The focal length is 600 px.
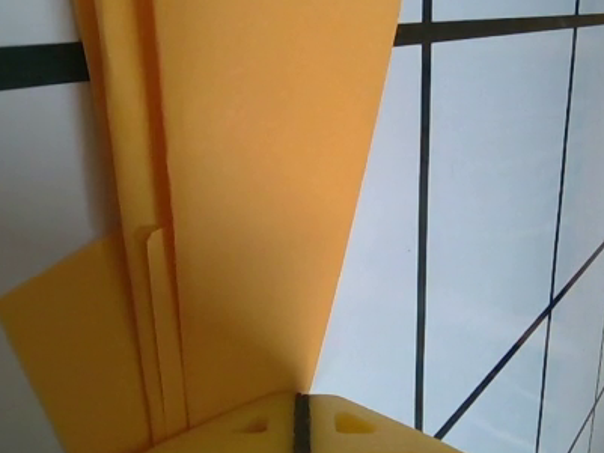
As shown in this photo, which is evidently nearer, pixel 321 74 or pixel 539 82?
pixel 321 74

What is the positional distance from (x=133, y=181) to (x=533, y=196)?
0.485 feet

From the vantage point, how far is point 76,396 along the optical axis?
0.068m

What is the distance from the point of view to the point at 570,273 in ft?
0.769

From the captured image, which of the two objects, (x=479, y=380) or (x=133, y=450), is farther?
(x=479, y=380)

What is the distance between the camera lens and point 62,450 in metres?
0.068

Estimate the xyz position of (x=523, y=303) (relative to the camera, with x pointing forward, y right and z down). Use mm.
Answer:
(193, 71, 25)

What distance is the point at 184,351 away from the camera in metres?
0.077

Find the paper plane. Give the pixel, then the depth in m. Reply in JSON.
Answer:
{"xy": [252, 115], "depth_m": 0.076}

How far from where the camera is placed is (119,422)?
73 millimetres

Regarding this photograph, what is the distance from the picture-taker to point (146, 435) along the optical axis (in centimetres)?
7.7

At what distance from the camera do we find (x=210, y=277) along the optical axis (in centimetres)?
7.7

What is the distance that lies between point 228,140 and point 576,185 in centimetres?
18.4

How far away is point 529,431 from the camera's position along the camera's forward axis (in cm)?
22.7

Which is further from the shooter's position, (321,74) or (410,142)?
(410,142)

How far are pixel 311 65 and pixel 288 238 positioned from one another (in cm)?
2.5

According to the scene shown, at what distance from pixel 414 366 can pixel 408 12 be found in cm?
7.7

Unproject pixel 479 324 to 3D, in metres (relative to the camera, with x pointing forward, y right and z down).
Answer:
(0.165, 0.049, 0.027)
